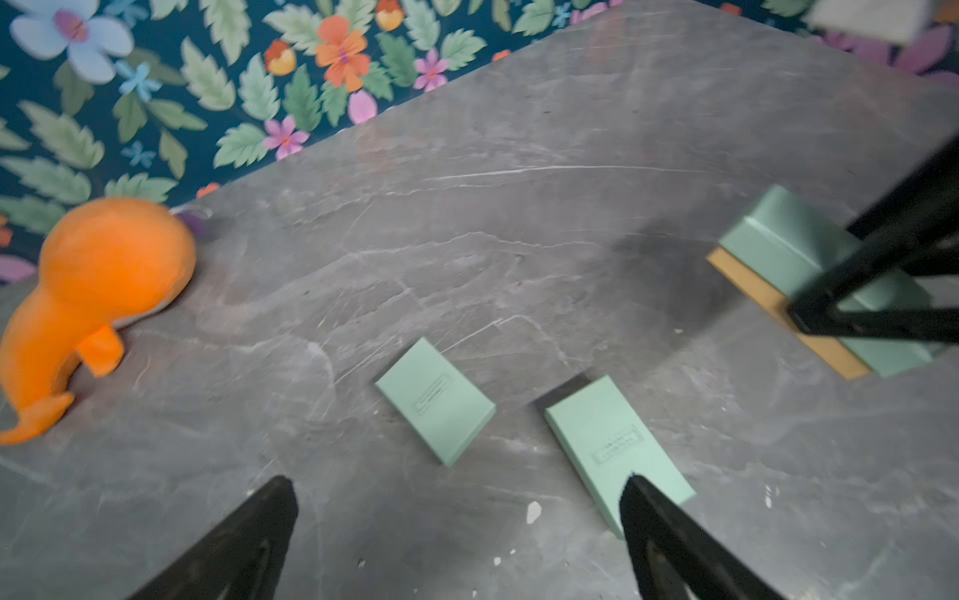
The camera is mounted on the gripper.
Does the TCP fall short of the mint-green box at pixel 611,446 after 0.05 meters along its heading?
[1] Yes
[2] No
1
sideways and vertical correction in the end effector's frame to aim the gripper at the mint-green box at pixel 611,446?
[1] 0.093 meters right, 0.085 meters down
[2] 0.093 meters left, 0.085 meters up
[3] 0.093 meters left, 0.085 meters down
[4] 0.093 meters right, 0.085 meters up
1
